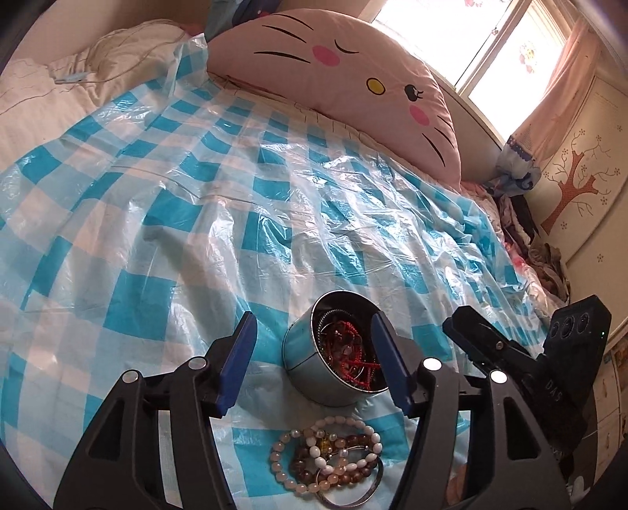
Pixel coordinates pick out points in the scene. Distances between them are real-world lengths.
Distance between point column 391, row 356 and point column 314, row 144 please
=> 58.5 cm
Where along the depth axis is point column 298, row 463, counting from the camera?
=> 12.7 cm
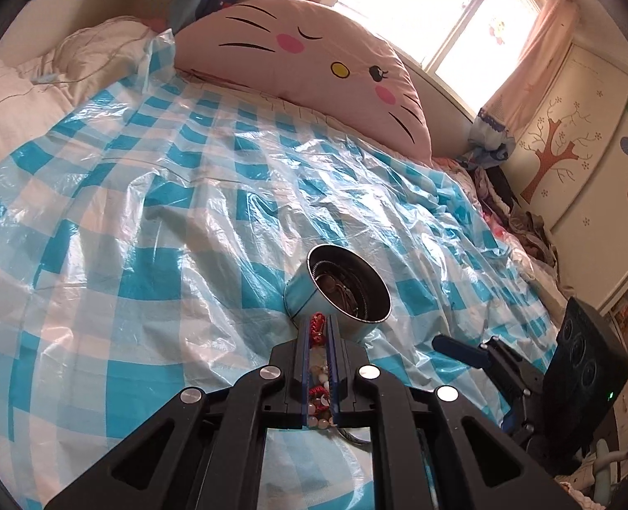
Distance between point column 431, row 381 and point column 437, row 193 please
=> 68.4 cm
Where along the depth axis is point column 263, row 330, counting from the camera?
=> 20.2 cm
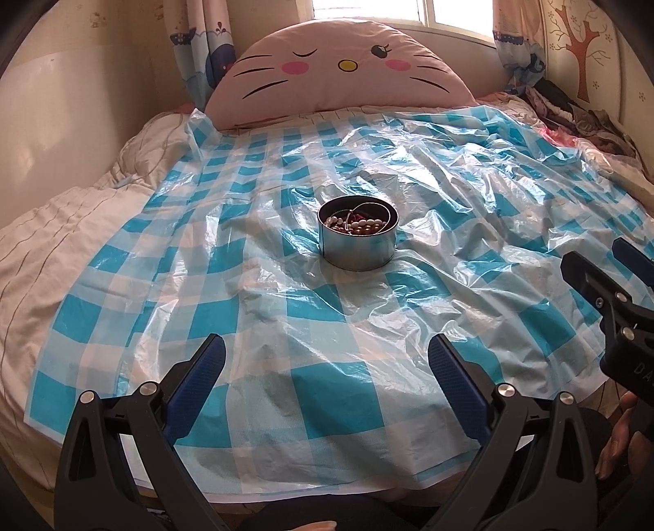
Distance between point column 158, row 133 and point column 442, row 90 please
=> 105.8 cm
Where along the depth axis is point column 405, row 135, counting from the camera?
=> 61.5 cm
